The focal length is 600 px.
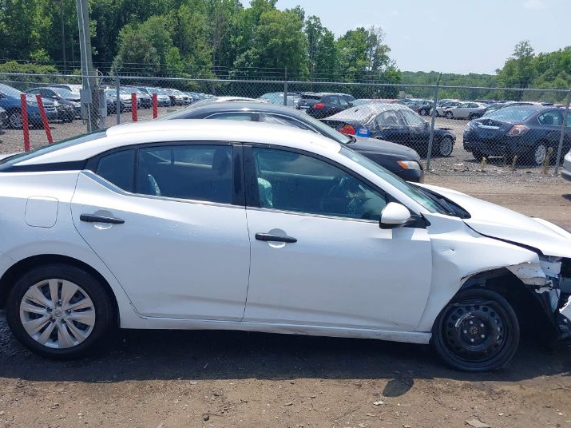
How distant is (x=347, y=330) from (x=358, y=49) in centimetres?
7192

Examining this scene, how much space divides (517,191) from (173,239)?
9.73 metres

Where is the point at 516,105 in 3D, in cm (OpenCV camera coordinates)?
(591, -277, 1545)

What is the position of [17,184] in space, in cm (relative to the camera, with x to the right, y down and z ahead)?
(-183, -20, 408)

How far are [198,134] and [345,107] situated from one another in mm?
19829

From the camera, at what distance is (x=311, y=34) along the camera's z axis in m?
69.8

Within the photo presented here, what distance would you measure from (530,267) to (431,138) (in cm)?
950

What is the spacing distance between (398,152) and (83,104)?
789 centimetres

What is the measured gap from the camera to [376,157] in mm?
8796

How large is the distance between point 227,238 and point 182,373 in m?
0.99

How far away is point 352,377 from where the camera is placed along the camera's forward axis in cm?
409

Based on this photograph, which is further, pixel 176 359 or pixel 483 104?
pixel 483 104

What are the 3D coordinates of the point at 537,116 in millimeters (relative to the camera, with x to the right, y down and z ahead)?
(6174, -2394, 14767)

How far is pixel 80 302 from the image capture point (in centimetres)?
400

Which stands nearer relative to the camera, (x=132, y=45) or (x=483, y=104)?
(x=483, y=104)

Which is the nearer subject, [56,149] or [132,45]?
[56,149]

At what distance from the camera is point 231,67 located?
50.5 meters

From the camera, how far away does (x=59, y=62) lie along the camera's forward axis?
7096cm

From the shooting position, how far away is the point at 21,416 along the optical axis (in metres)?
3.50

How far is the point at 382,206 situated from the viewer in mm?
4117

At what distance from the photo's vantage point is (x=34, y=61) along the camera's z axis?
64520 millimetres

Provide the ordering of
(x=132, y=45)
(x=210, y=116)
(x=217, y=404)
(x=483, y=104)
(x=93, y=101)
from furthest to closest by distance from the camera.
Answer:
(x=132, y=45) → (x=483, y=104) → (x=93, y=101) → (x=210, y=116) → (x=217, y=404)

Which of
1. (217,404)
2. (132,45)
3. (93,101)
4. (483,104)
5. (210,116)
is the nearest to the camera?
(217,404)
